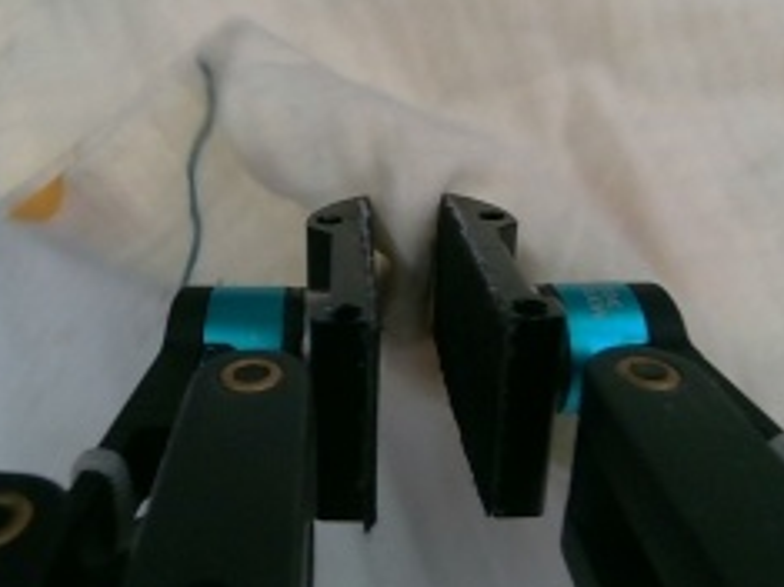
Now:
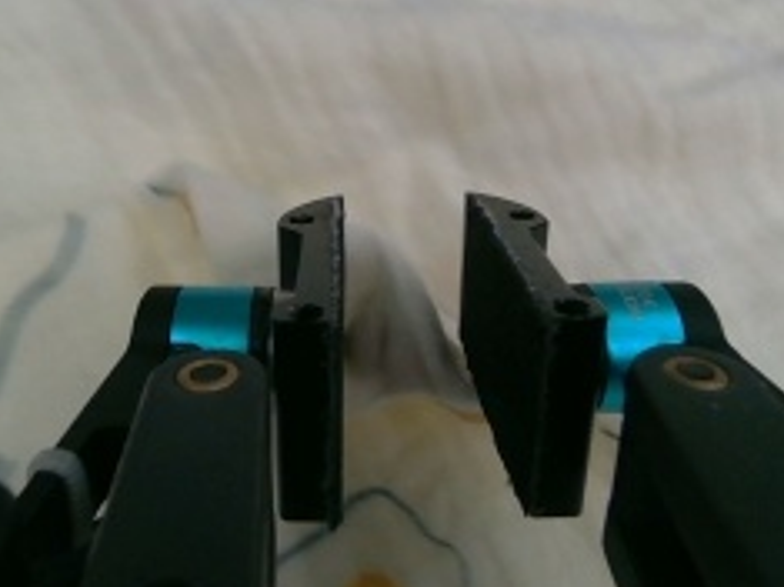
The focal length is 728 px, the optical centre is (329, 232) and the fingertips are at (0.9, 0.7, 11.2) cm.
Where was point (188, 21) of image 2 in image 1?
out of view
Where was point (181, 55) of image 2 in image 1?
out of view
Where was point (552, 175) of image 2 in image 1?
[699, 97]
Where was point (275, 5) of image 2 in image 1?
out of view
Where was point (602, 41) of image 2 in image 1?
out of view
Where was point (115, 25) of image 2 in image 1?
out of view
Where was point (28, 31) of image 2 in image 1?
out of view
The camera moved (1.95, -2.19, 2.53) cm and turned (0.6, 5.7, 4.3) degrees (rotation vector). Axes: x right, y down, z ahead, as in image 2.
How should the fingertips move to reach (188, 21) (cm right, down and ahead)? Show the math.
In image 1: out of view, so can't triangulate
Estimated depth ≈ 14.8 cm
Right of the camera = (x - centre x) · depth / focal length = (188 - 329) · 14.8 / 728 = -2.9 cm
Down from the camera = (y - centre y) · depth / focal length = (21 - 232) · 14.8 / 728 = -4.3 cm
From the fingertips = (right, down, depth) - fingertips = (-2.9, -4.3, 14.8) - (0.9, 0.7, 11.2) = (-3.8, -5.0, 3.6) cm
Between the fingers? no
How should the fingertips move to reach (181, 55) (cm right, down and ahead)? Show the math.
In image 1: out of view, so can't triangulate
Estimated depth ≈ 14.2 cm
Right of the camera = (x - centre x) · depth / focal length = (181 - 329) · 14.2 / 728 = -2.9 cm
Down from the camera = (y - centre y) · depth / focal length = (55 - 232) · 14.2 / 728 = -3.5 cm
From the fingertips = (right, down, depth) - fingertips = (-2.9, -3.5, 14.2) - (0.9, 0.7, 11.2) = (-3.8, -4.2, 3.0) cm
Between the fingers? no
